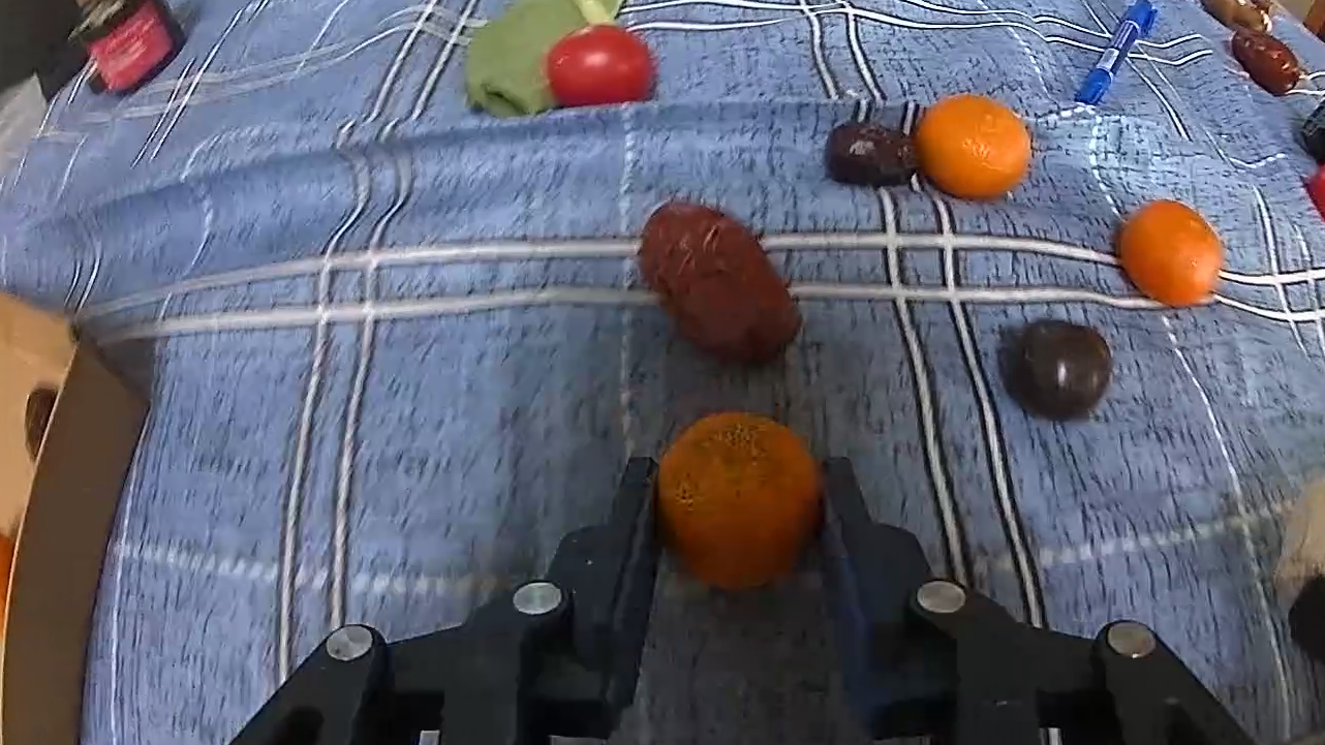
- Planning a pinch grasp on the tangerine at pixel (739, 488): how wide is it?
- approximately 2.8 centimeters
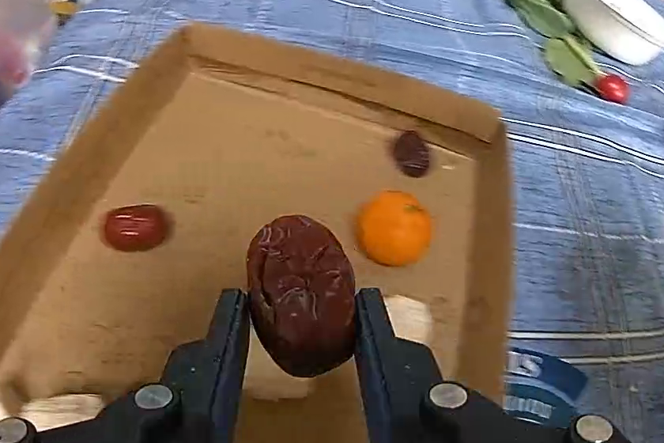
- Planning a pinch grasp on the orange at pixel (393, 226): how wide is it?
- approximately 3.5 centimeters
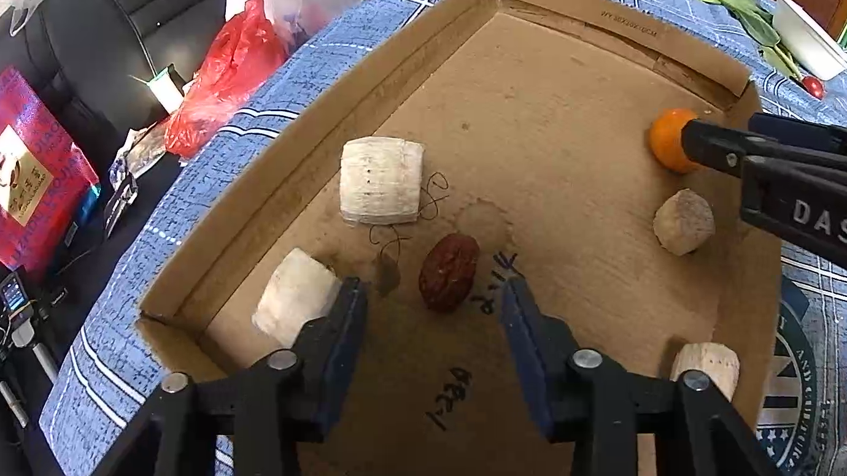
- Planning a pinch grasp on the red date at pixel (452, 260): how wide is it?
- approximately 1.9 centimeters
